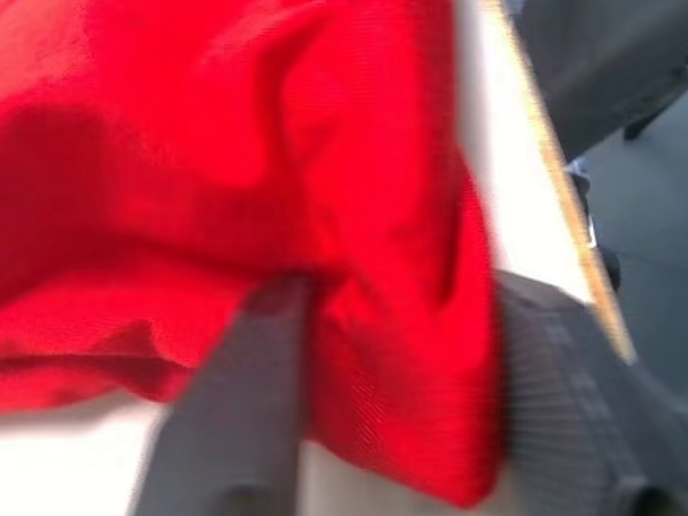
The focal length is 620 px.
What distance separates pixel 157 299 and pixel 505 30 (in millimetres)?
74

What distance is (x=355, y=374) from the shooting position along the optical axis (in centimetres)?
9.2

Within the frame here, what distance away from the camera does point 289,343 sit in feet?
0.25

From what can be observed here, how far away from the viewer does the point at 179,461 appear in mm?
65

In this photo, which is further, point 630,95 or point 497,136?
point 630,95

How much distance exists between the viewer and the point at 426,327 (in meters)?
0.09

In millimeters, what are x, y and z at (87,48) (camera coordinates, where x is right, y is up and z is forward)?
(-38, 31, 89)

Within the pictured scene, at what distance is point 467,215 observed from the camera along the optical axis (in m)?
0.10

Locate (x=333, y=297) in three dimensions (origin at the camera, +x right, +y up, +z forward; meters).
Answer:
(-0.002, -0.006, 0.095)

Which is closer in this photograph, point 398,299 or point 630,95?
point 398,299

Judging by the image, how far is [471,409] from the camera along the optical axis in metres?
0.08

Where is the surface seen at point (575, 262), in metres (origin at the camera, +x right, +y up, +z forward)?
(0.034, -0.001, 0.092)

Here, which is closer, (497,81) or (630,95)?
(497,81)

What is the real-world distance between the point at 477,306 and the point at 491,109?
0.04m

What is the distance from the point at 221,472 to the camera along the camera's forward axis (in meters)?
0.06

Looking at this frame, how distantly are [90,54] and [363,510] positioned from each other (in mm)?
79

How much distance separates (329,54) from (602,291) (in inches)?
2.13

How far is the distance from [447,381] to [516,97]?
50mm

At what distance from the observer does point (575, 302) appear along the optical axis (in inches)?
3.29

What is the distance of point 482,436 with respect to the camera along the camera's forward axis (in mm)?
85
